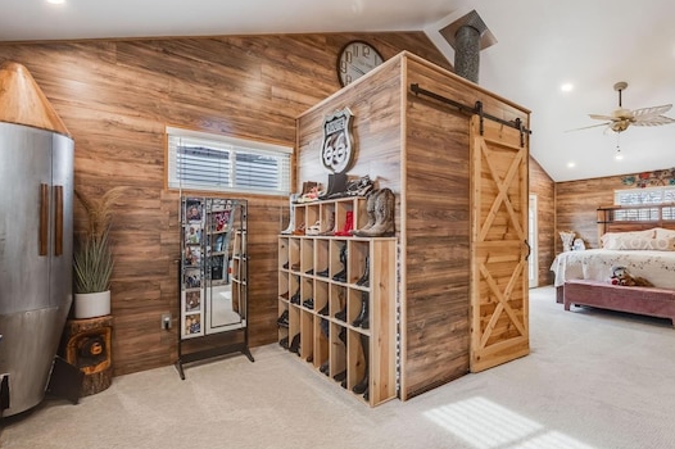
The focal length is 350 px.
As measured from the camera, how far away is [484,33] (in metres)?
4.53

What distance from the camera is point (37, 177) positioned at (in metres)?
2.35

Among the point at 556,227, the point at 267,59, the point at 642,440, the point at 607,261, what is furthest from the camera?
the point at 556,227

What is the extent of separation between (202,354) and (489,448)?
2.47m

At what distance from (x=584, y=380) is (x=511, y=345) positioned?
2.09 ft

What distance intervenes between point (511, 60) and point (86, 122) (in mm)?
5112

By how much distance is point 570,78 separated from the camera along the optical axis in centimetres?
482

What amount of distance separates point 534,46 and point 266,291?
4636mm

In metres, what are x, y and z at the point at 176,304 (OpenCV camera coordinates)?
(-1.48, 0.75, 3.38)

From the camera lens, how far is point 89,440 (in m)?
2.15

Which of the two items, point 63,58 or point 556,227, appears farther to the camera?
point 556,227

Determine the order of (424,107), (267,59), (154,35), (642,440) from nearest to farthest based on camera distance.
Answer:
(642,440), (424,107), (154,35), (267,59)

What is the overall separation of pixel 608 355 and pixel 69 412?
4581mm

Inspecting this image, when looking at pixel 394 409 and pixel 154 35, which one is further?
pixel 154 35

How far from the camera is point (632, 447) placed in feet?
6.07

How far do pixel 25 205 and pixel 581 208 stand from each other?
30.2 ft

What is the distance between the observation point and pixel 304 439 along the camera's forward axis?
207cm

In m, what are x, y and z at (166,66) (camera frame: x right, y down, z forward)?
(-1.55, -1.45, 3.36)

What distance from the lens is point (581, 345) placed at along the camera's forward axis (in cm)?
361

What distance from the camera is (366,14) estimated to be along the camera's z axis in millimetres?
3688

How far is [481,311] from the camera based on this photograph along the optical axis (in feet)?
9.97

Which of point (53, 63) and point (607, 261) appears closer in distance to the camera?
point (53, 63)

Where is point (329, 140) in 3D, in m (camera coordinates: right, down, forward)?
(-0.06, -0.80, 3.37)
